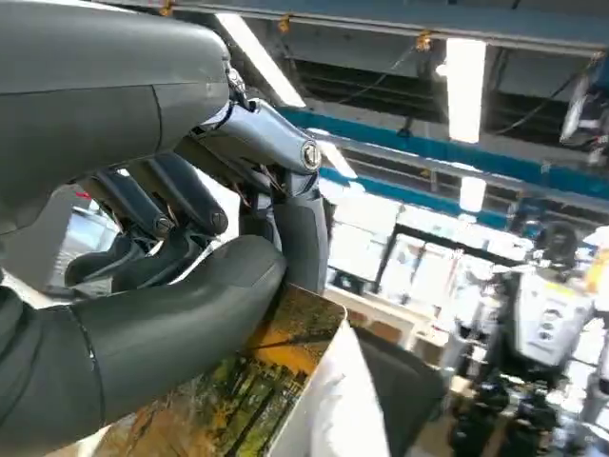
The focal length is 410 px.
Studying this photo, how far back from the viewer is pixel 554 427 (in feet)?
6.184

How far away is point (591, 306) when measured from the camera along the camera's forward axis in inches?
73.73

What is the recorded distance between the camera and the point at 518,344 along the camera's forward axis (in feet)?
6.124

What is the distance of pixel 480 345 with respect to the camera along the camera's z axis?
6.664ft

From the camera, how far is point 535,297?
6.200ft

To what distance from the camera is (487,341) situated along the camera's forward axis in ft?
6.616

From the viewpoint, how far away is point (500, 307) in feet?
6.609

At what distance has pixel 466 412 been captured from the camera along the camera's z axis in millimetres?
2025
